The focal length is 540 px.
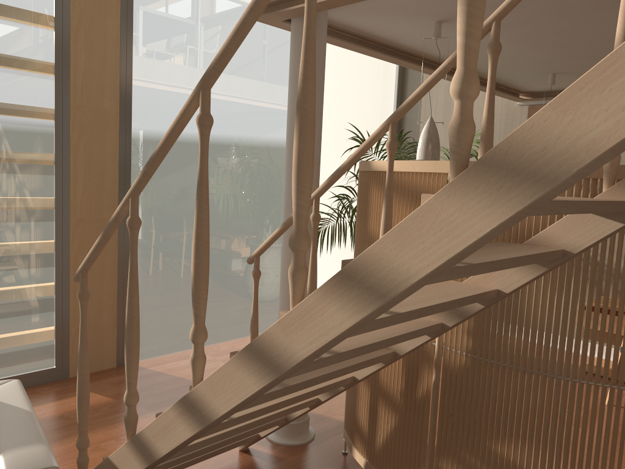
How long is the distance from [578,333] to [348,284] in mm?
1191

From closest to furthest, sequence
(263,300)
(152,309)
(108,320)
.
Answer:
(108,320)
(152,309)
(263,300)

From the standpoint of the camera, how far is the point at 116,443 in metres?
3.05

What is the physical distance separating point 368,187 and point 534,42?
5.56 ft

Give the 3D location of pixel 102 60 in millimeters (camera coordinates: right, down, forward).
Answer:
(-1507, -1249, 3878)

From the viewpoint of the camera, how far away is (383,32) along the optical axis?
3.43 meters

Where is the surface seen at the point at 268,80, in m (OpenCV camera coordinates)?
(-0.40, -1.43, 5.01)

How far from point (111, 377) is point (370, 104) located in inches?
154

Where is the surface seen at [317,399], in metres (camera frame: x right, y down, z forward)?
(0.02, 0.78, 2.57)

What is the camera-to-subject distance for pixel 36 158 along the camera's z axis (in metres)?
3.64

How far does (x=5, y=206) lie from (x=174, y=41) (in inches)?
70.6

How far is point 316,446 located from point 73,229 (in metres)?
2.26

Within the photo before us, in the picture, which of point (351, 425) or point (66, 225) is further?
point (66, 225)

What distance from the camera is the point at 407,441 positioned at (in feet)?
8.08

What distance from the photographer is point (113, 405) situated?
3543 mm

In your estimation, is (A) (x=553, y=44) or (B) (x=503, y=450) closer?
(B) (x=503, y=450)

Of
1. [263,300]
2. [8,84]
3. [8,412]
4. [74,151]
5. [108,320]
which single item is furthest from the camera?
[263,300]

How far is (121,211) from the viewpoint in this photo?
195 cm

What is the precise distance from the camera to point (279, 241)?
533 centimetres

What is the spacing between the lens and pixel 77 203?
3864 mm

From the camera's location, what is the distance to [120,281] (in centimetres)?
417

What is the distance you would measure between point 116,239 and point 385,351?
262cm

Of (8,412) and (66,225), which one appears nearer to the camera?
(8,412)
